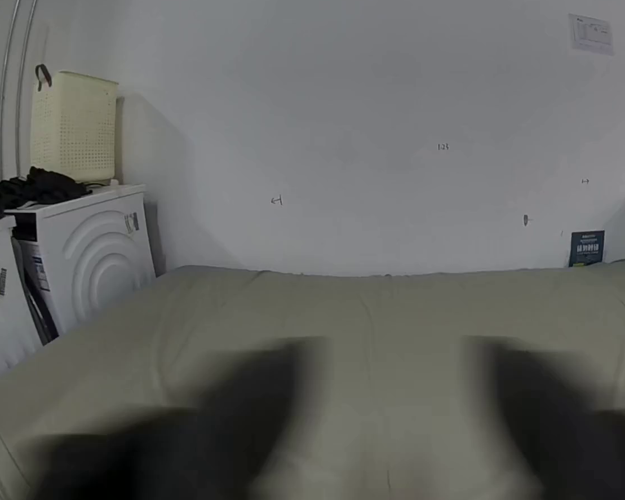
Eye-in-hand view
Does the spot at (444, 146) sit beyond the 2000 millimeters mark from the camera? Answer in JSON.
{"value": false}
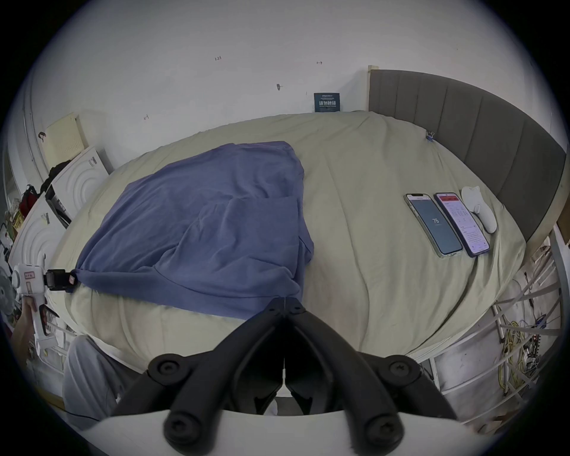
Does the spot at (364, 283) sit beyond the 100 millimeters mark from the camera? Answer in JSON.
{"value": true}
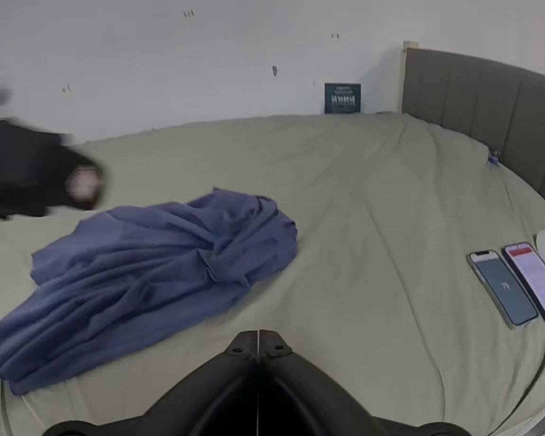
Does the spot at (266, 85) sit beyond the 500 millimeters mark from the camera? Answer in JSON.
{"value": true}
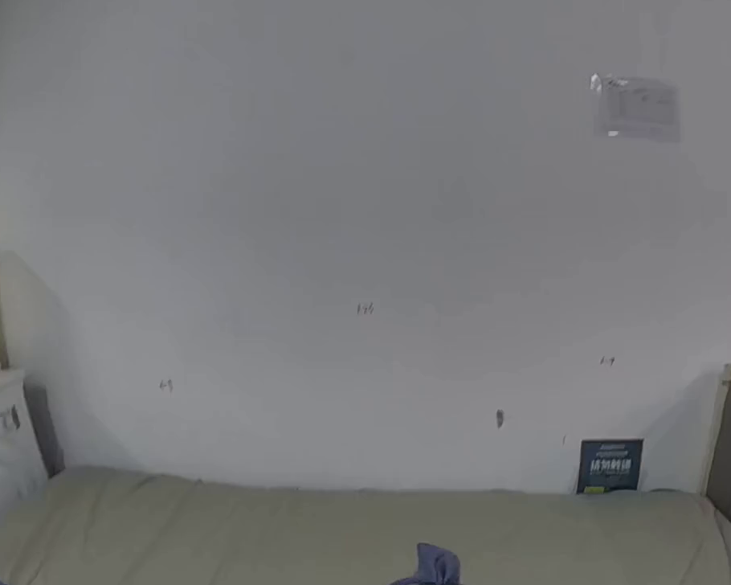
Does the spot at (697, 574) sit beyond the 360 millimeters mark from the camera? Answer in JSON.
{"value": true}
